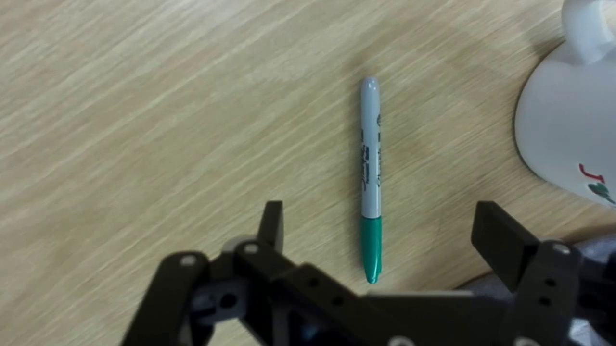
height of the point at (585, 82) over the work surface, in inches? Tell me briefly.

Relative to the work surface, the height of the point at (585, 82) is 1.6 inches.

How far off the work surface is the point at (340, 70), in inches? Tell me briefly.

Measured up from the work surface, the point at (340, 70) is at 0.0 inches.

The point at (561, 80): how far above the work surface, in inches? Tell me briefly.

Relative to the work surface, the height of the point at (561, 80) is 1.1 inches.

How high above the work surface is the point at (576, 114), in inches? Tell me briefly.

Measured up from the work surface, the point at (576, 114) is at 1.7 inches.

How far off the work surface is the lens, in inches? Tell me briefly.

The camera is 8.1 inches above the work surface.

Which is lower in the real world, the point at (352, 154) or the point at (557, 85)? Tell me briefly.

The one that's lower is the point at (352, 154).

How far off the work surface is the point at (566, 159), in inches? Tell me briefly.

The point at (566, 159) is 1.5 inches above the work surface.

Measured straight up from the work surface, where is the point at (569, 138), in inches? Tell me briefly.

Relative to the work surface, the height of the point at (569, 138) is 1.6 inches.

